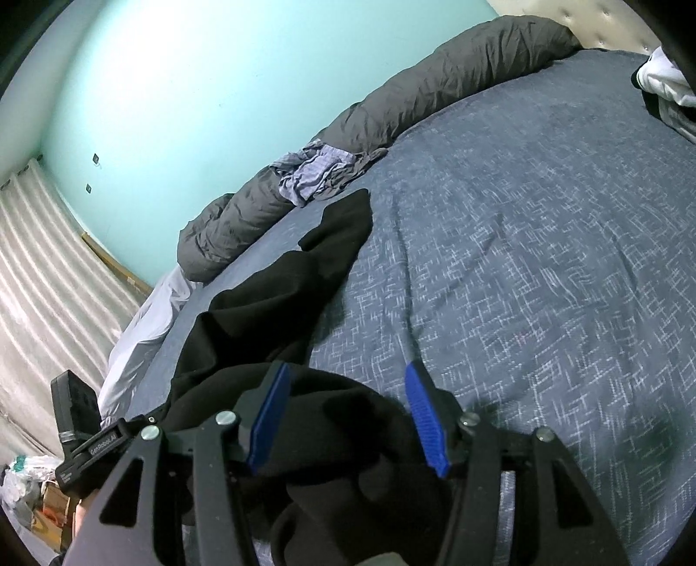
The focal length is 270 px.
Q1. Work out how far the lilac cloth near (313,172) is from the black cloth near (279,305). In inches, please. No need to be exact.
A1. I'd say 23in.

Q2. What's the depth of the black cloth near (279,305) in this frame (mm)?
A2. Estimated at 279mm.

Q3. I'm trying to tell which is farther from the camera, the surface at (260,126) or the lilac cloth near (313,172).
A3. The surface at (260,126).

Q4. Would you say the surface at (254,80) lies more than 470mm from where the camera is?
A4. yep

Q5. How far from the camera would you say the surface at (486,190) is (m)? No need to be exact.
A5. Close to 0.27m.

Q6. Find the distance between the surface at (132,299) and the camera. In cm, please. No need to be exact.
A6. The camera is 144cm from the surface at (132,299).

